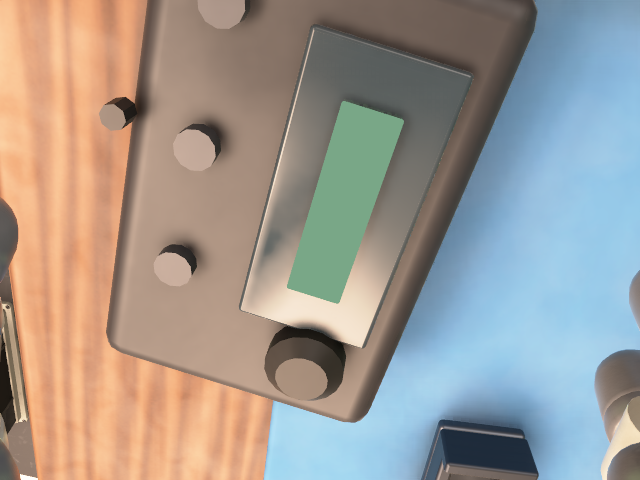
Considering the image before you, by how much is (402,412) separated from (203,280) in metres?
0.157

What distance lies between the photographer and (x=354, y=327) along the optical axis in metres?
0.250

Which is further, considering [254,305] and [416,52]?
[254,305]

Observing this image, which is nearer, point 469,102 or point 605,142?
point 469,102

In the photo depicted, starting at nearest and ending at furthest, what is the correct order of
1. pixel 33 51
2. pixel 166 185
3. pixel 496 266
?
pixel 166 185 < pixel 33 51 < pixel 496 266

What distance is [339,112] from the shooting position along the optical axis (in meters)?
0.206

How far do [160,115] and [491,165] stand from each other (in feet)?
0.478

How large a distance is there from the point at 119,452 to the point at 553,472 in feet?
0.878

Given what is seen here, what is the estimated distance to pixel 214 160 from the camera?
0.223 meters

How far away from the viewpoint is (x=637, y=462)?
13.6 centimetres

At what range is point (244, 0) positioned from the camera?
0.193 metres

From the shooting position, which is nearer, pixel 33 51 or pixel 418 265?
pixel 418 265

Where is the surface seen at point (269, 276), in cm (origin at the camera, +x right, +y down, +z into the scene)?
(-2.0, 1.5, 24.4)

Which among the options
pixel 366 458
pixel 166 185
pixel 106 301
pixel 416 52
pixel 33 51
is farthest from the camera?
pixel 366 458

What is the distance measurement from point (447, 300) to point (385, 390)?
68 millimetres

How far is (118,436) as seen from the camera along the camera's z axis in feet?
1.238

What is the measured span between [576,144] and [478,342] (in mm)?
114

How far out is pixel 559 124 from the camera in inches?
10.41

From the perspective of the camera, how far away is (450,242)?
0.294 metres

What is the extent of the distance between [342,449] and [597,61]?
25.0cm

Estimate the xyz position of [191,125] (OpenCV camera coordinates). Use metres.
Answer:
(-0.047, -0.041, 0.221)

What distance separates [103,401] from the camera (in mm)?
364

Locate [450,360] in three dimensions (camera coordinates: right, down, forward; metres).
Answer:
(0.070, 0.065, 0.329)
